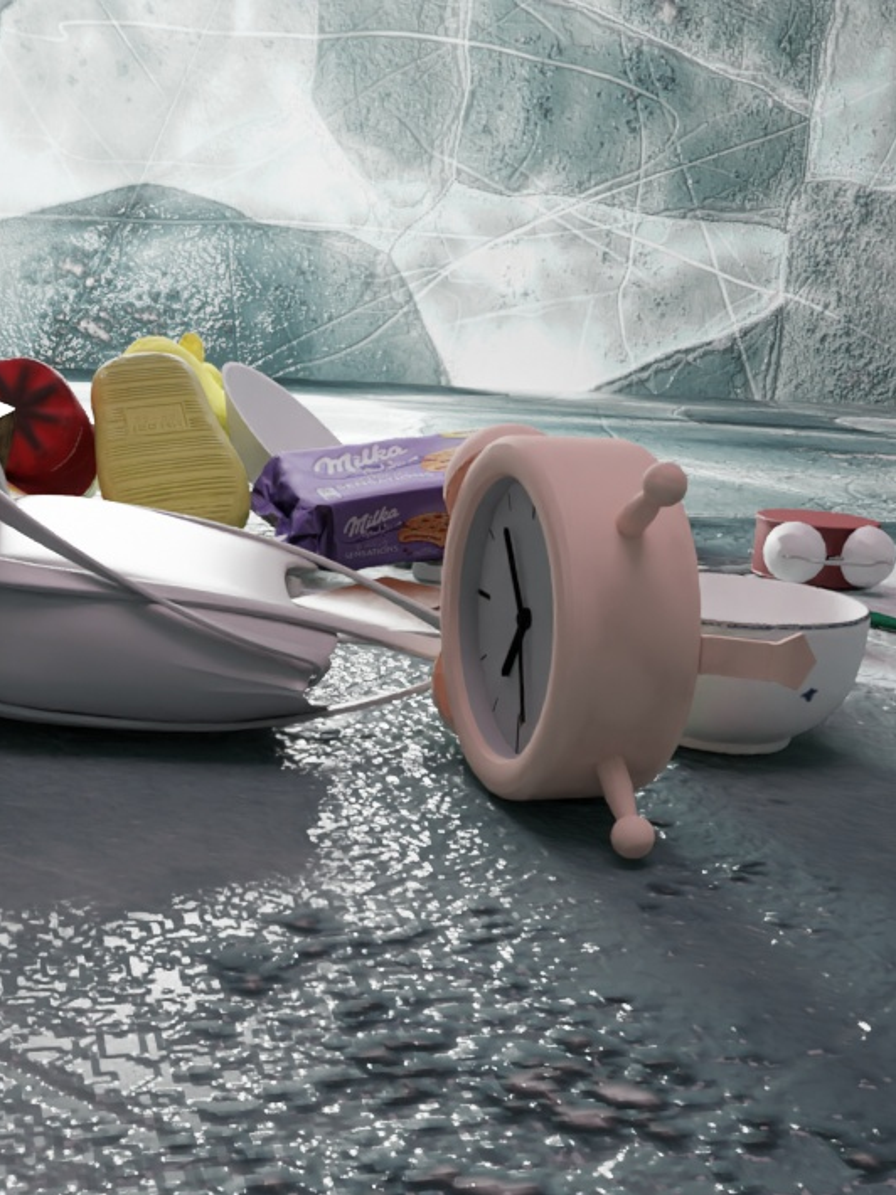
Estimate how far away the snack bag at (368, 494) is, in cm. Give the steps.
Edge pixels: (253, 511), (447, 499)
Physical size: about 12.3 cm
Apparent size = sqrt((447 - 253)^2 + (511 - 499)^2) = 194 px
Focal length: about 1550 px
Depth = focal length * physical size / apparent size = 1550 * 12.3 / 194 = 98.3 cm
